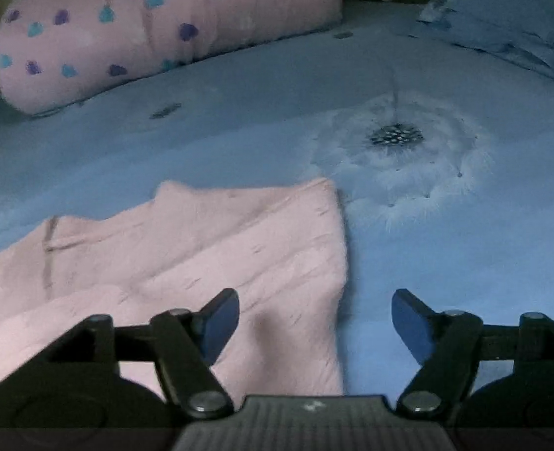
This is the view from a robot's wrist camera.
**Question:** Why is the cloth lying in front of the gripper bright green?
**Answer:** It isn't green; it's pale pink.

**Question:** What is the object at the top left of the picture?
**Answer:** It looks like a pillow with a heart pattern.

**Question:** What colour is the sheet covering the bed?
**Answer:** Blue.

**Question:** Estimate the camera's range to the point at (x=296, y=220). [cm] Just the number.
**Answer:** 23.0

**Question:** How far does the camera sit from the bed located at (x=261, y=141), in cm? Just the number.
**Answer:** 34.8

